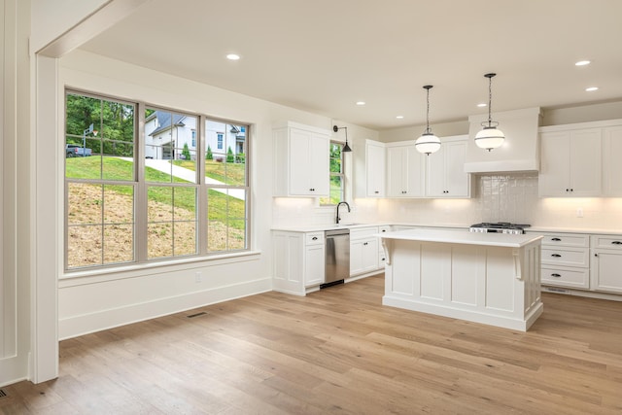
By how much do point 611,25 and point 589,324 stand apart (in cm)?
288

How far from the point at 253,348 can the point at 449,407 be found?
5.46ft

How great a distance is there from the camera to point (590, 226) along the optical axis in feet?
19.3

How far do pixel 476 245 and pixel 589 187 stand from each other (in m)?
2.67

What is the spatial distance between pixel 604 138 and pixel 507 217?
1743 millimetres

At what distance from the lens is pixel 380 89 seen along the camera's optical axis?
5.13 m

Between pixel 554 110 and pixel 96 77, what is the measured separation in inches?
244

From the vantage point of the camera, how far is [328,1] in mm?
2873

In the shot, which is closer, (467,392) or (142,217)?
(467,392)

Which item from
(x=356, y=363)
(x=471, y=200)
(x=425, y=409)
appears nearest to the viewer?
(x=425, y=409)

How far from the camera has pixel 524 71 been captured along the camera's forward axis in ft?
14.3

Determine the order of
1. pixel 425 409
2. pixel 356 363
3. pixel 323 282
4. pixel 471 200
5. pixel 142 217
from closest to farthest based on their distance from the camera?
pixel 425 409 < pixel 356 363 < pixel 142 217 < pixel 323 282 < pixel 471 200

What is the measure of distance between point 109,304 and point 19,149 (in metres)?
1.79

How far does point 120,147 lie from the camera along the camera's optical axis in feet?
13.6

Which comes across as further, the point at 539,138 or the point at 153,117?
the point at 539,138

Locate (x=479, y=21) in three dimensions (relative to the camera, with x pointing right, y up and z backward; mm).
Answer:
(1337, 1472, -3180)

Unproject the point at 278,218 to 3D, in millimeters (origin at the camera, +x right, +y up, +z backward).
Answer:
(-476, -156, -5859)

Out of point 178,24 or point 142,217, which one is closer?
point 178,24

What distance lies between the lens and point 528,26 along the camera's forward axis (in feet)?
10.7

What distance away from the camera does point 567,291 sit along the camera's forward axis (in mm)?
5574

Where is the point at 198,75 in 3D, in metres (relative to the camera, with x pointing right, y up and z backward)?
(-1.27, 1.50, -4.55)

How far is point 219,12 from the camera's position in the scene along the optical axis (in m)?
3.05

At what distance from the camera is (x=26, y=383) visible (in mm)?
2746
